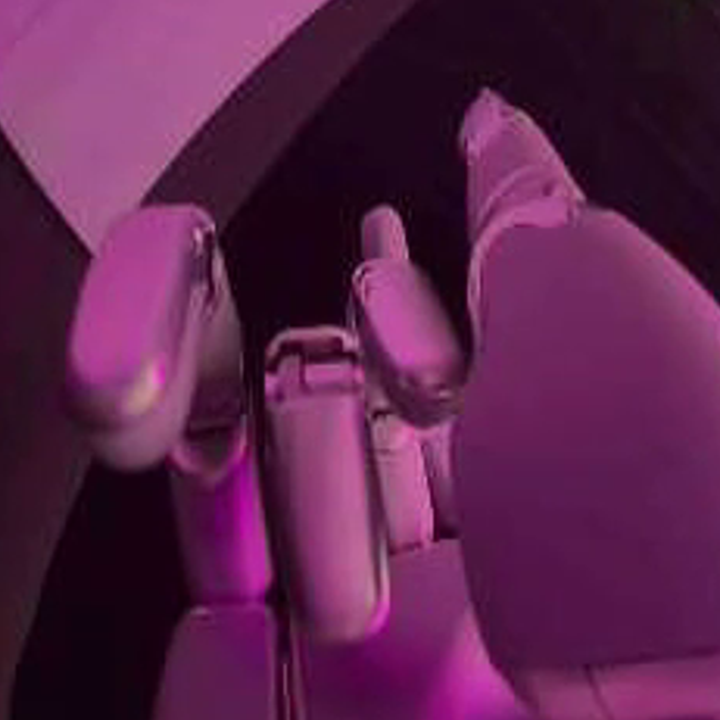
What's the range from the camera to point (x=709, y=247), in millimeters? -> Roughly 757 mm.
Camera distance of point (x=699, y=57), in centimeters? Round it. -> 87 cm or so.
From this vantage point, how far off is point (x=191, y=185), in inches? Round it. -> It's roughly 10 in from the lens.
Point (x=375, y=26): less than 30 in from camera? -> Yes
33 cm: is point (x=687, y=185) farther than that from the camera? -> Yes
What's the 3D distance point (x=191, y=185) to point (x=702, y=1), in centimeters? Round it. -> approx 176 cm
